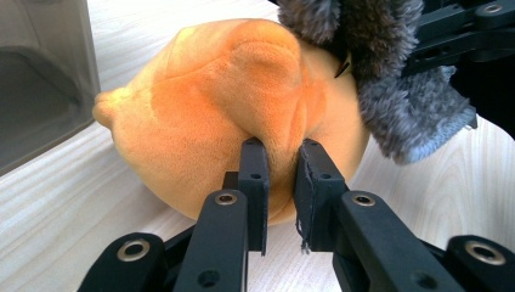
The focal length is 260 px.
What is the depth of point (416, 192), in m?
0.227
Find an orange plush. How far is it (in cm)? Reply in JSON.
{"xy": [238, 83], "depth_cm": 9.4}
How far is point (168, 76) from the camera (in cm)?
11.5
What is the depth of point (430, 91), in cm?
12.0
